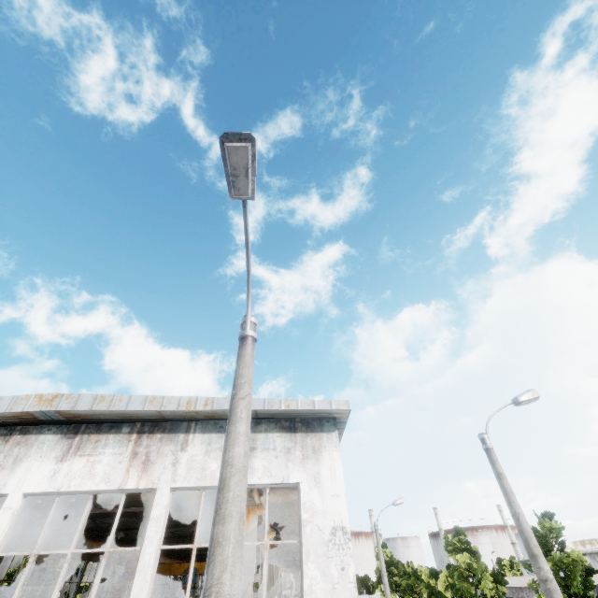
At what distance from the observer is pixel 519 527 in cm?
754

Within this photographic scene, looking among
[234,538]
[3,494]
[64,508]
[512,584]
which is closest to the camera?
[234,538]

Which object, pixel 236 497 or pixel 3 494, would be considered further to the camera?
pixel 3 494

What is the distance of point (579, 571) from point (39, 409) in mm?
31168

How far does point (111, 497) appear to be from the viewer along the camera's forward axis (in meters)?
14.4

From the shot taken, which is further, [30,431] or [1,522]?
[30,431]

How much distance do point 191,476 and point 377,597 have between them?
96.3 meters

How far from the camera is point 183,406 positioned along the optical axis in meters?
9.59

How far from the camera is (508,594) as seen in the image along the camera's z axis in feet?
103

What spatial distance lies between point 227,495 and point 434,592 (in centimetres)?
4743

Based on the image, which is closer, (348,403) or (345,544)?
(345,544)

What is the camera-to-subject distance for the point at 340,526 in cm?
802

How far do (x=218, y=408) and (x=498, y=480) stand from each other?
8346mm

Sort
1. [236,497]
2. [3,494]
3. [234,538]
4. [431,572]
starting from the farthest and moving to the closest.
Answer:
[431,572], [3,494], [236,497], [234,538]

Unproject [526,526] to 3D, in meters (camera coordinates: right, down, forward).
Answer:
(5.69, 5.69, 7.48)

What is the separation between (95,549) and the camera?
7734mm

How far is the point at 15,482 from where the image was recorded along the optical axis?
28.2ft

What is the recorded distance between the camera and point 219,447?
368 inches

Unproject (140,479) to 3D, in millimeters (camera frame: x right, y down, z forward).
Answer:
(-4610, 5263, 8703)

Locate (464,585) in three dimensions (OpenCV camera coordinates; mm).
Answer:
(16831, 29064, 30344)

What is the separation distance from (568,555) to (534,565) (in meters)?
23.2

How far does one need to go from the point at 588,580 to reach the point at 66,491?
30.2 metres

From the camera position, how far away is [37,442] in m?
9.37
